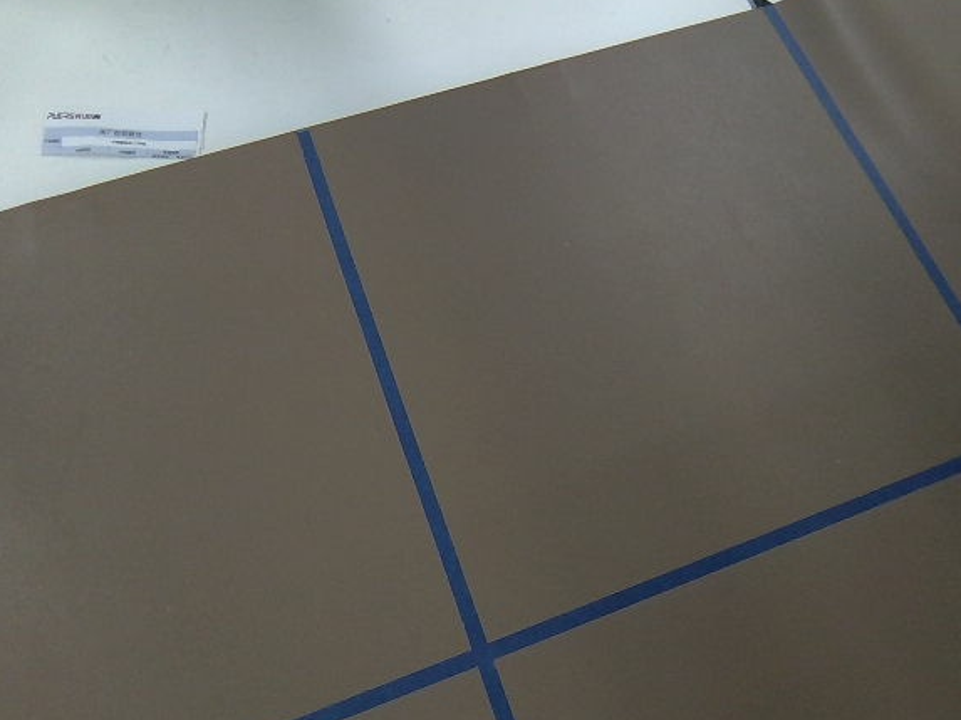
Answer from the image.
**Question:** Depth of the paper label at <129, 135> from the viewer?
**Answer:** 0.697 metres from the camera.

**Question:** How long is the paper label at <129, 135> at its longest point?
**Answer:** around 0.139 metres

